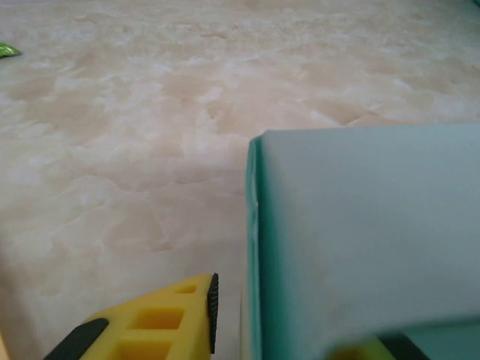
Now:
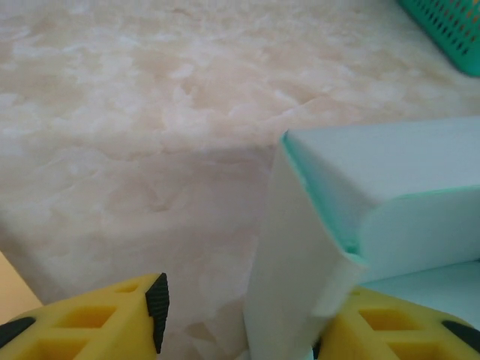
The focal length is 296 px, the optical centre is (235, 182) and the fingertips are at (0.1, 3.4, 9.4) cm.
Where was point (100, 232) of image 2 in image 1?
[95, 271]
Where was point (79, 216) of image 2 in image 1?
[79, 251]
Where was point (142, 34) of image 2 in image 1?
[175, 60]
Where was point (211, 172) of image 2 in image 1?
[224, 205]
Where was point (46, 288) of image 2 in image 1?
[27, 333]
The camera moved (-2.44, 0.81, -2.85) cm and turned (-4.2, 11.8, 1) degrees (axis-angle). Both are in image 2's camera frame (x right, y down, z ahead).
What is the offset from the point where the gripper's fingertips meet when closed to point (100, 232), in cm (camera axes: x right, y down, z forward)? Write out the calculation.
Match in image 1: (95, 271)
Lens distortion: small
Corrected for the turn = (95, 271) rotated by (4.2, -11.8, -1) degrees = (17, 261)
Parallax in x = 17 - 100 = -83 px
Pixels from centre = 17 - 235 = -218 px
Depth = (focal length · move right - pixels from centre · move ahead) / parallax = (296 · (-2.44) - (-218) · (-2.85)) / (-83) = (-722.24 - 621.3) / (-83) = -1343.54 / (-83) = 16.2 cm
Right of the camera = (x - centre x) · depth / focal length = (100 - 235) · 16.2 / 296 = -7.4 cm
Down from the camera = (y - centre y) · depth / focal length = (232 - 182) · 16.2 / 296 = 2.7 cm
From the fingertips = (right, down, depth) - fingertips = (-7.4, 2.7, 16.2) - (0.1, 3.4, 9.4) = (-7.5, -0.7, 6.8) cm
Would closing now pinch that exact spot? no
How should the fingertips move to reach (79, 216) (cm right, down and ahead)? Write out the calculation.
Match in image 1: (79, 251)
Lens distortion: small
Corrected for the turn = (79, 251) rotated by (4.2, -11.8, -1) degrees = (-5, 240)
Parallax in x = -5 - 79 = -84 px
Pixels from centre = -5 - 235 = -240 px
Depth = (focal length · move right - pixels from centre · move ahead) / parallax = (296 · (-2.44) - (-240) · (-2.85)) / (-84) = (-722.24 - 684) / (-84) = -1406.24 / (-84) = 16.7 cm
Right of the camera = (x - centre x) · depth / focal length = (79 - 235) · 16.7 / 296 = -8.8 cm
Down from the camera = (y - centre y) · depth / focal length = (216 - 182) · 16.7 / 296 = 1.9 cm
From the fingertips = (right, down, depth) - fingertips = (-8.8, 1.9, 16.7) - (0.1, 3.4, 9.4) = (-8.9, -1.5, 7.3) cm
Would closing now pinch that exact spot? no
